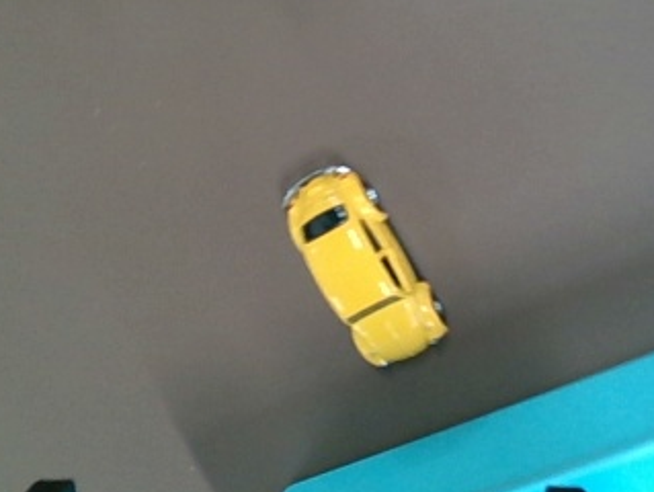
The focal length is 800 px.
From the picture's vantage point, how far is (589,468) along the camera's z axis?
32.3cm

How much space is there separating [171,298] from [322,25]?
175 millimetres

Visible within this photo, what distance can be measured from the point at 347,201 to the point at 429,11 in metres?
0.102

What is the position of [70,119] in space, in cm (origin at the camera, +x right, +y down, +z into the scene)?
(-14.0, -6.9, 43.9)

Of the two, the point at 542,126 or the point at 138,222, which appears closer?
the point at 542,126

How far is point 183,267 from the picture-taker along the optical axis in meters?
0.448

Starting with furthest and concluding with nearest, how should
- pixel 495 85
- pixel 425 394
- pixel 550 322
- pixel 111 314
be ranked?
1. pixel 111 314
2. pixel 425 394
3. pixel 550 322
4. pixel 495 85

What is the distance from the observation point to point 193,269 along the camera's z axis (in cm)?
44.7

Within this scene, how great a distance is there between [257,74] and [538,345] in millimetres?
204

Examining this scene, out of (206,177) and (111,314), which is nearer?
(206,177)

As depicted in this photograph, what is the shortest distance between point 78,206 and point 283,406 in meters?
0.162

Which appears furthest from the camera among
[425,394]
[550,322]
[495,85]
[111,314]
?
[111,314]

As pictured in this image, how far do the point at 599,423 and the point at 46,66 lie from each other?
0.337m

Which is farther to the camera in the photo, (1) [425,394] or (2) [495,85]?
(1) [425,394]

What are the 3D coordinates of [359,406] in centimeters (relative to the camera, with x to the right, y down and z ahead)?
(1.9, 9.0, 44.8)

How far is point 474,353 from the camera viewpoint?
424 mm

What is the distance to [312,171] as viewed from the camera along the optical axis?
416 millimetres

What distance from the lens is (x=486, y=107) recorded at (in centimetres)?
38.8

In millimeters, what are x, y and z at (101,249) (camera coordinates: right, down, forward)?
(-127, 1, 456)

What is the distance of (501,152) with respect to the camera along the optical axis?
392 millimetres

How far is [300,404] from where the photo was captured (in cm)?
45.5

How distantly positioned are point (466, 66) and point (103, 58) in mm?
192

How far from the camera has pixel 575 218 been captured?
1.287 ft
